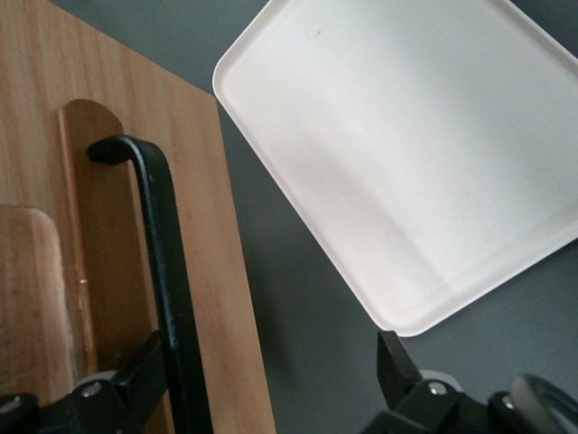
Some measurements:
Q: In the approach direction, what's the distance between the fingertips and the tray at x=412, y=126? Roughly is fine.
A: 20 cm.
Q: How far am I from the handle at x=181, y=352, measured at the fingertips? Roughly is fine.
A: 5 cm.
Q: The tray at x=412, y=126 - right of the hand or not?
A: Yes.
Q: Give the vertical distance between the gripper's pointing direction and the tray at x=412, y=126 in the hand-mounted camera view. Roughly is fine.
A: Up: 12 cm.
